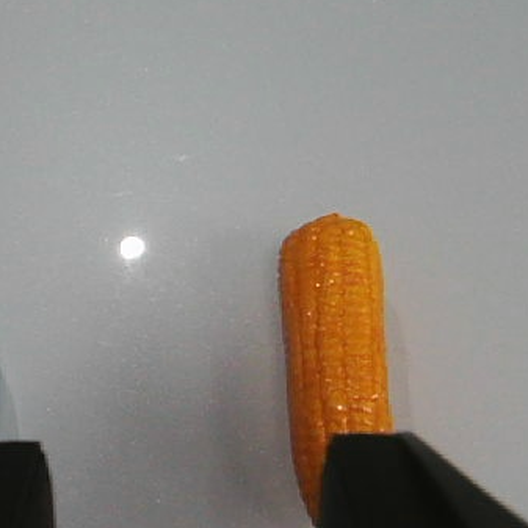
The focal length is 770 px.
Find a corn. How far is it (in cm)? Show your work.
Position in the image: (331, 260)
Edges: (287, 370), (386, 363)
Apparent size = √((386 − 287)² + (370 − 363)²) = 99 px
True size ≈ 3.9 cm
Depth = focal length × true size ÷ apparent size = 770 × 3.9 ÷ 99 = 30.3 cm
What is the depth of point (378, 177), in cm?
38.8
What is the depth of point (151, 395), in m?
0.354
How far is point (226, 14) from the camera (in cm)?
45.6
